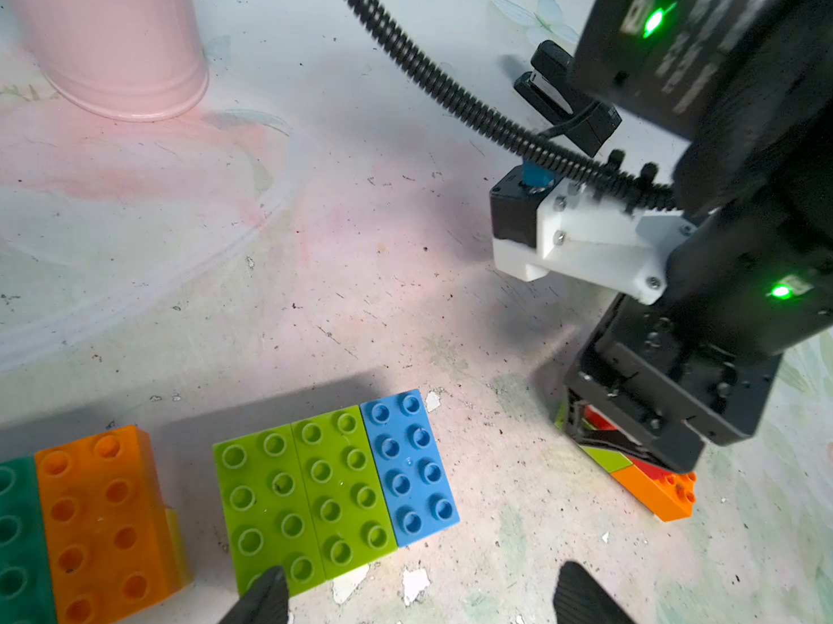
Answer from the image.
If the arm carries something sideways from the green brick seen at (266, 514) to the orange brick seen at (115, 568), which direction does it move across the picture, right or left? Return JSON.
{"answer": "left"}
To have a horizontal scan of the image reach the blue brick seen at (421, 506) only after the orange brick seen at (115, 568), should it begin at the left or right edge? Return JSON.
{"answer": "left"}
Moving the blue brick seen at (421, 506) only sideways to close the gap with the pink cup, does it go left or right? Return JSON.
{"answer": "left"}
Turning the photo 90 degrees so its left edge becomes the bottom, would the pink cup be below or above the gripper? Return JSON.
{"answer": "below"}
If a robot cleared objects in order of distance from the camera, farthest first, would the pink cup be cleared before the orange brick seen at (115, 568)? Return JSON.
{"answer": "yes"}
If you read the image row by row starting at the bottom edge, which of the pink cup or the orange brick seen at (115, 568) comes up first? Return JSON.
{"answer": "the orange brick"}
